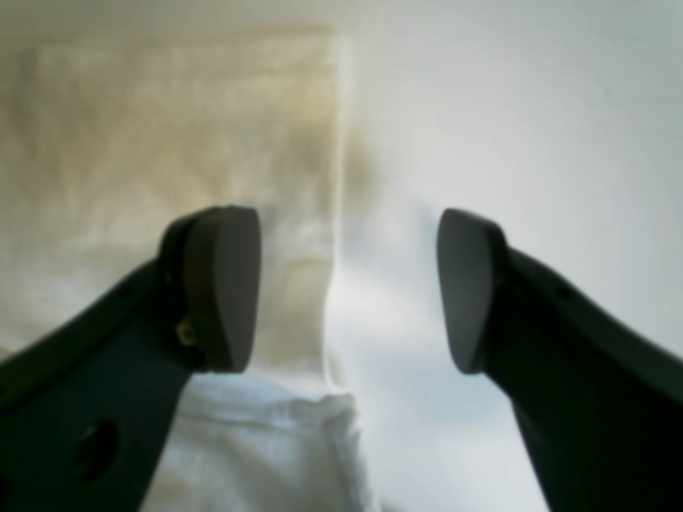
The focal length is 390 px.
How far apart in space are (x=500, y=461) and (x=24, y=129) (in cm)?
21.6

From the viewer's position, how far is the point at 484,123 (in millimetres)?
142

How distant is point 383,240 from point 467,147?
0.150ft

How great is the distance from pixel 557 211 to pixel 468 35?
0.07 metres

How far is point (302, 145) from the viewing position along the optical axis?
0.14 metres

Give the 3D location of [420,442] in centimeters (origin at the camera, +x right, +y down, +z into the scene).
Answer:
(3.0, 7.0, 14.5)

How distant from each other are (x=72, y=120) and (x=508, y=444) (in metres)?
0.20

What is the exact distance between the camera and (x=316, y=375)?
14.5 cm

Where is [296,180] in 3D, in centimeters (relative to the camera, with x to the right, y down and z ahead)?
(-1.6, -2.7, 14.2)

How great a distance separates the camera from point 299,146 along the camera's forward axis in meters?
0.14

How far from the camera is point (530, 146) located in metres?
0.14

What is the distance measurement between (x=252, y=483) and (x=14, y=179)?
145 millimetres

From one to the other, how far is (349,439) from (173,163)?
12.2 centimetres

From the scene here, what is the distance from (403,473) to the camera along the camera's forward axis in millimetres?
146

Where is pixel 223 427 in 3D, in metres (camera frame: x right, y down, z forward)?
(-0.045, 0.065, 0.148)

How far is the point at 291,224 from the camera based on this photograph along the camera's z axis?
0.14m

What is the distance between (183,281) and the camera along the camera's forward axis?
8.2cm

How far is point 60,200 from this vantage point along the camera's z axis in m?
0.14
